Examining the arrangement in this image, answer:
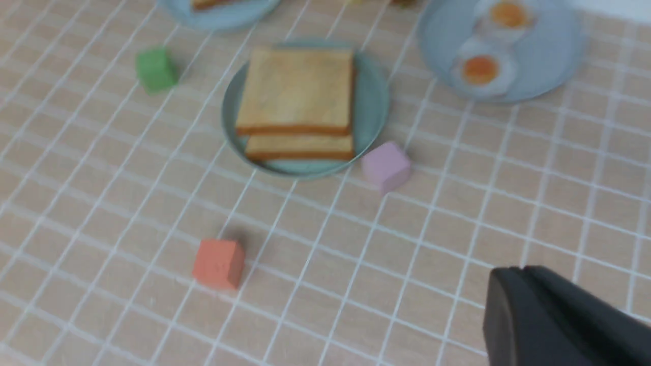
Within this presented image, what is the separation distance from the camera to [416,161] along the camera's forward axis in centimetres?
49.8

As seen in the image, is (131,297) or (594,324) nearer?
(594,324)

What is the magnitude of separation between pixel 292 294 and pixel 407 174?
0.166 meters

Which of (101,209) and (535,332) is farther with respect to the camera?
(101,209)

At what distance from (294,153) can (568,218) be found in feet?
0.930

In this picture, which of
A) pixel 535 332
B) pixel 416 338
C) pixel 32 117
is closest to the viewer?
pixel 535 332

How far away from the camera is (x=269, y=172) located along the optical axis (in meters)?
0.485

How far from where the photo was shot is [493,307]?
0.331 feet

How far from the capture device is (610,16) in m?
0.559

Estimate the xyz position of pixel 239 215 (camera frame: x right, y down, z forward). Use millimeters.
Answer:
(-101, 26, 487)

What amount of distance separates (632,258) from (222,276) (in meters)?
0.383

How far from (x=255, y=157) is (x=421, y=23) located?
0.853 feet

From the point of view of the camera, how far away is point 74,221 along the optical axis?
50.0cm

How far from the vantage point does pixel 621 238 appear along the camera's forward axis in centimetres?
44.3

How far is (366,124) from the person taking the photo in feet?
1.692

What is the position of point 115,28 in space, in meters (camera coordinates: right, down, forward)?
(-0.294, -0.219, 0.621)

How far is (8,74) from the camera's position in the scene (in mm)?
601

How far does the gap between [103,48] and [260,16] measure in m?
0.212

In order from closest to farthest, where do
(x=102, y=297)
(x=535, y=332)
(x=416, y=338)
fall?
1. (x=535, y=332)
2. (x=416, y=338)
3. (x=102, y=297)

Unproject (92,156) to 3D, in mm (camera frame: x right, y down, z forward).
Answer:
(-280, -40, 534)

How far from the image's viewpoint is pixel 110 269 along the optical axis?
473mm

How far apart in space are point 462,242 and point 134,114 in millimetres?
406

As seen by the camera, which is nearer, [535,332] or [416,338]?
[535,332]
